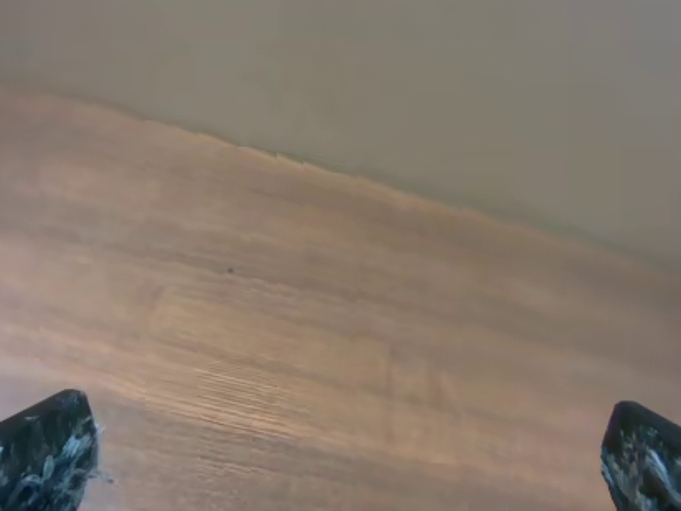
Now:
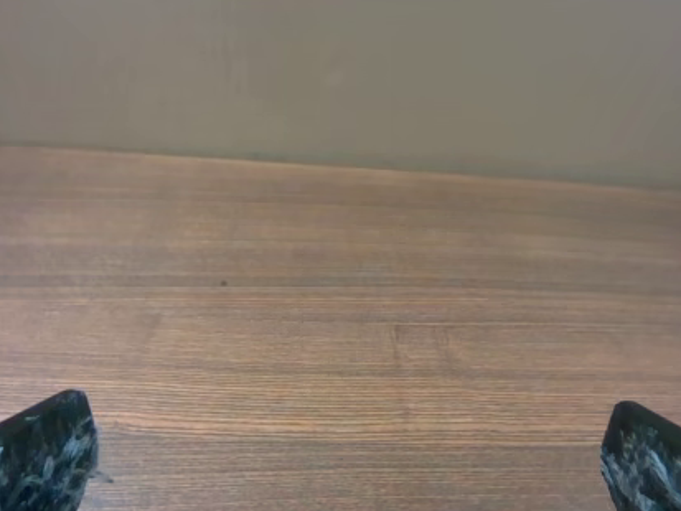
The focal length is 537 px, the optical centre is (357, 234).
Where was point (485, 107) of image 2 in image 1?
[506, 151]
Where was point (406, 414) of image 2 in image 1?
[390, 435]
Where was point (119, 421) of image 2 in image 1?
[110, 388]
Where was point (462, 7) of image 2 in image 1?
[505, 51]
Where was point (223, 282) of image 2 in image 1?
[228, 270]
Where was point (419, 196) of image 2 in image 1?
[427, 224]
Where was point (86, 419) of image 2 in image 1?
on the gripper
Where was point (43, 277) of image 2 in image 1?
[51, 229]
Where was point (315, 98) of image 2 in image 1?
[346, 107]
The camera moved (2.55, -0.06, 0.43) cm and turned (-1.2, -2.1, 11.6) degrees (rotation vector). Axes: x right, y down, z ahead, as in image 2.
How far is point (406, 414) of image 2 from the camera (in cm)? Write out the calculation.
In image 1: (390, 435)
Lens distortion: small
Without the rotation = (390, 435) rotated by (1.2, 2.1, -11.6) degrees = (448, 411)
Disparity in x = 448 - 406 = 42 px
Pixels from centre = 448 - 357 = 91 px
Depth = (focal length * move right - pixels from centre * move ahead) / disparity = (537 * 2.55 - 91 * 0.43) / 42 = (1369.35 - 39.13) / 42 = 1330.22 / 42 = 31.7 cm
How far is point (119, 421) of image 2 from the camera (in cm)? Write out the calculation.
In image 1: (110, 388)
Lens distortion: small
Without the rotation = (110, 388) rotated by (1.2, 2.1, -11.6) degrees = (169, 417)
Disparity in x = 169 - 119 = 50 px
Pixels from centre = 169 - 357 = -188 px
Depth = (focal length * move right - pixels from centre * move ahead) / disparity = (537 * 2.55 - (-188) * 0.43) / 50 = (1369.35 - (-80.84)) / 50 = 1450.19 / 50 = 29.0 cm
